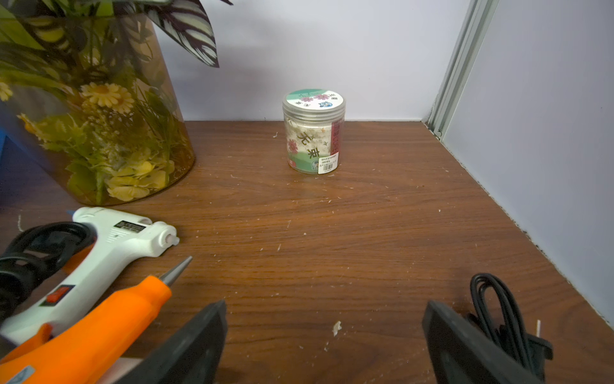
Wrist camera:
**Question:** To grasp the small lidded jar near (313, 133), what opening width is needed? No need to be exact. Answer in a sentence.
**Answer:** A gripper closing on the small lidded jar near (313, 133) needs an opening of about 75 millimetres.

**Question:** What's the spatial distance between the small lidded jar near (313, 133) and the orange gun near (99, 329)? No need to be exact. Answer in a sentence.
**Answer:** The straight-line distance between the small lidded jar near (313, 133) and the orange gun near (99, 329) is 243 millimetres.

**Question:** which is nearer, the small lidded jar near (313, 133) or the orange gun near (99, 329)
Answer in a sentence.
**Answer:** In the comparison between the small lidded jar near (313, 133) and the orange gun near (99, 329), the closer to the camera is the orange gun.

